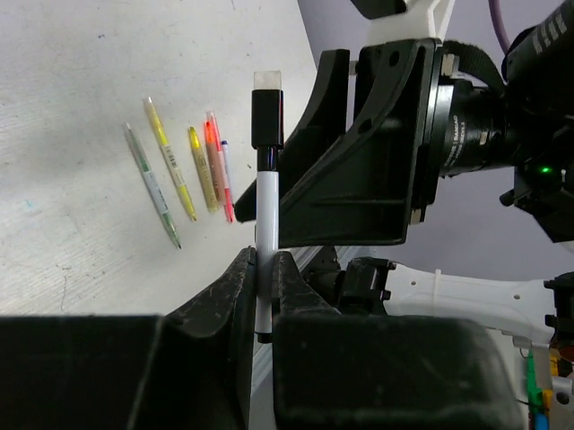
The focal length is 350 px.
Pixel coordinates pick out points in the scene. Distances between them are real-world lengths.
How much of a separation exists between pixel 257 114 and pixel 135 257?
0.275m

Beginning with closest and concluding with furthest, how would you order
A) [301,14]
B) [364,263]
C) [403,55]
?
[403,55] < [364,263] < [301,14]

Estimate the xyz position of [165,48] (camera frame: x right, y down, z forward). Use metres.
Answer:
(-0.132, -0.195, 0.402)

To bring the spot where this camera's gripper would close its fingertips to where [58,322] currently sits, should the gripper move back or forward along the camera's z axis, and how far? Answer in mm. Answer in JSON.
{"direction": "back", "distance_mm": 115}

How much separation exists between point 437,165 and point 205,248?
1.022 feet

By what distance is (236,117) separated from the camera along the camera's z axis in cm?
49.0

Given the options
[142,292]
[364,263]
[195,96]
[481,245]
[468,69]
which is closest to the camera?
[468,69]

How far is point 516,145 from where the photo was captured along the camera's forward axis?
0.216 metres

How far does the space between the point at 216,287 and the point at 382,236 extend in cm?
12.4

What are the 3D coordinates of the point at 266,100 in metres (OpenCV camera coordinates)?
(-0.005, -0.047, 0.140)

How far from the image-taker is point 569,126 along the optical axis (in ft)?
0.692

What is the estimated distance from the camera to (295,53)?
0.617m

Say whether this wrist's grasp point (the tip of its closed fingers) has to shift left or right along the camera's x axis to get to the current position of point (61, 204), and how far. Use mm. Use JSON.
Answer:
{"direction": "left", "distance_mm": 188}

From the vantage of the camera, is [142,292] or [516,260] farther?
[516,260]

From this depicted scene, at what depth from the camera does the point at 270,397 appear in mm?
518

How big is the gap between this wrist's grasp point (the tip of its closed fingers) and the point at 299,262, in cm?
45.2

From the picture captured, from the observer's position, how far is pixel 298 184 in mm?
185

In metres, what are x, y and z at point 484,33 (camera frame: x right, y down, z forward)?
(0.324, -0.294, 0.552)

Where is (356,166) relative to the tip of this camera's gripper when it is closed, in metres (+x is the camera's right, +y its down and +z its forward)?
(0.045, -0.044, 0.034)

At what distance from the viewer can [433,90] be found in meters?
0.169

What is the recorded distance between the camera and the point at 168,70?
40.4cm

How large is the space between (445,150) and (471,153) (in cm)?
2.5

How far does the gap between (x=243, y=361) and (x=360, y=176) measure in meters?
0.125

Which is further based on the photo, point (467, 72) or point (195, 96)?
point (195, 96)

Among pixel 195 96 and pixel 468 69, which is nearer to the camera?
pixel 468 69

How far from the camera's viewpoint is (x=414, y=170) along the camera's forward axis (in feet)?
0.591

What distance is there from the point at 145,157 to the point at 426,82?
0.964 feet
